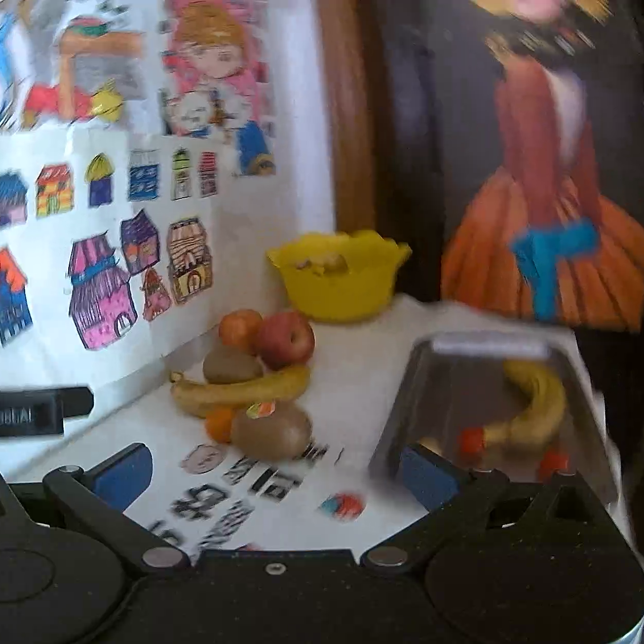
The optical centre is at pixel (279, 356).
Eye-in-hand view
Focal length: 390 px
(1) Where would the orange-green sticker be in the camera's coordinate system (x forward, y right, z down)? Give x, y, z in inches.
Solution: (11.9, -0.6, 1.8)
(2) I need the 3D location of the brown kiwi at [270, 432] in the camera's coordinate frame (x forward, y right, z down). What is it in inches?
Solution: (11.5, -0.1, 2.3)
